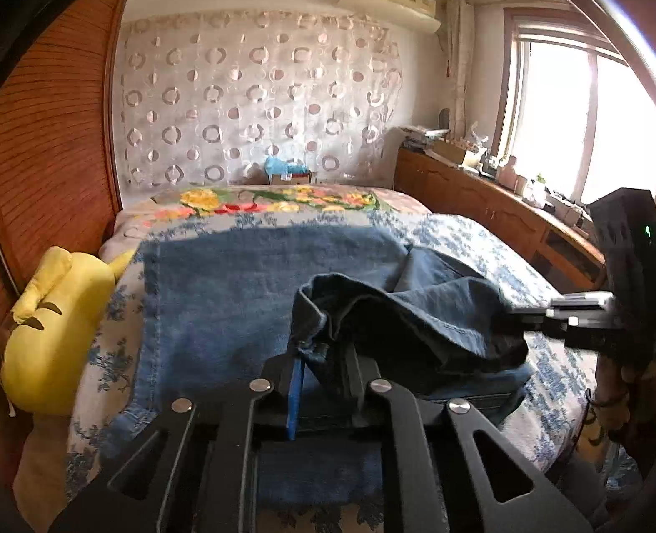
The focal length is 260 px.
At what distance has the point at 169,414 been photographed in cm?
5.6

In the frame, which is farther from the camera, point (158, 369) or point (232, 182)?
point (232, 182)

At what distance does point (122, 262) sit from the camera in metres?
0.456

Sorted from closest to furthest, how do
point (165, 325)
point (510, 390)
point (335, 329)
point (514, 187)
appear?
point (335, 329), point (510, 390), point (165, 325), point (514, 187)

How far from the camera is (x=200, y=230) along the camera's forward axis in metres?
0.352

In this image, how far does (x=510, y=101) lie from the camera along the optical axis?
1.267 meters

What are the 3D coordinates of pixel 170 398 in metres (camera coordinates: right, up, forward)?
(-0.102, -0.085, 0.127)

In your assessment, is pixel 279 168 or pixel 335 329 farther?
pixel 279 168

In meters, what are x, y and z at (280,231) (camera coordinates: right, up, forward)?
(-0.045, 0.033, 0.243)

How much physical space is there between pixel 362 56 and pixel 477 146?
1137 millimetres

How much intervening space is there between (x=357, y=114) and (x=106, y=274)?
6.565 ft

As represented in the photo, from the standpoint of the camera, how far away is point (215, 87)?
54.06 inches

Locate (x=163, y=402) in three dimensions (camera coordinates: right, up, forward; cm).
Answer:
(-10.6, -8.7, 12.4)

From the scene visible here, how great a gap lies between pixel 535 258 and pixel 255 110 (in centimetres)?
204.2

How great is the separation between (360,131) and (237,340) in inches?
82.74

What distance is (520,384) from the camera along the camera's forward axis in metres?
0.131

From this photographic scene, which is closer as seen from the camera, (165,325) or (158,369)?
(158,369)

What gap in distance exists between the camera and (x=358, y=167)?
6.749ft

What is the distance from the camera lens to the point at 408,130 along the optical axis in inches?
75.60

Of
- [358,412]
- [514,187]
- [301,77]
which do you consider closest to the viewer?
[358,412]

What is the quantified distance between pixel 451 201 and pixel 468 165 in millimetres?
305

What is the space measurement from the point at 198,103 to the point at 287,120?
0.694 meters

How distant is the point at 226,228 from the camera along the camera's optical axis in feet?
1.184
